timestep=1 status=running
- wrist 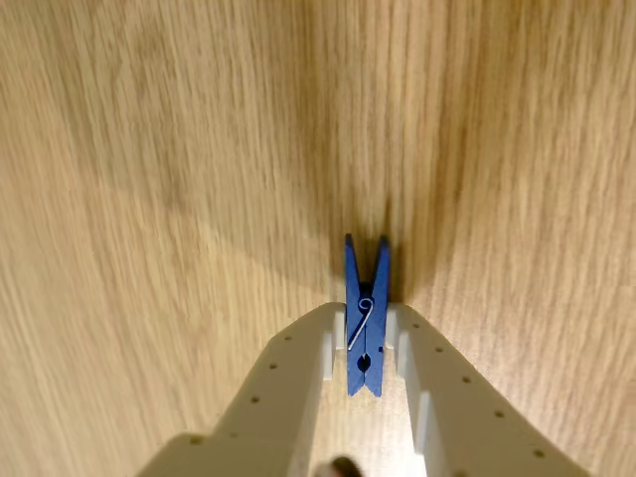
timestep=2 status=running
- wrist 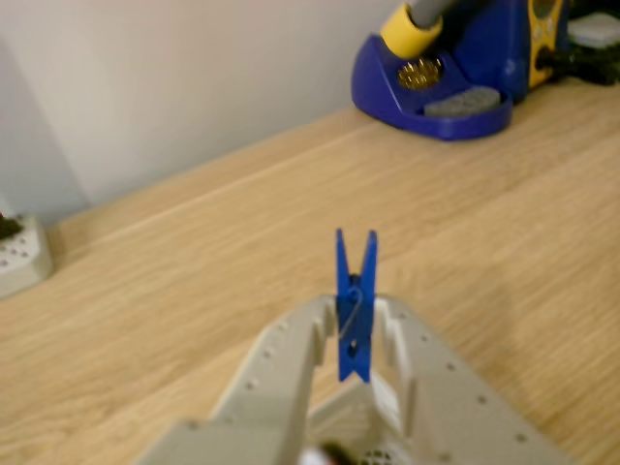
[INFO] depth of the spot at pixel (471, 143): 12.6 inches
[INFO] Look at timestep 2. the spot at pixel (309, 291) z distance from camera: 9.0 inches
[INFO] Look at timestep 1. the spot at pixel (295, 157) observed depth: 4.3 inches
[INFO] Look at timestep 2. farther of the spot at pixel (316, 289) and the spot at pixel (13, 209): the spot at pixel (13, 209)
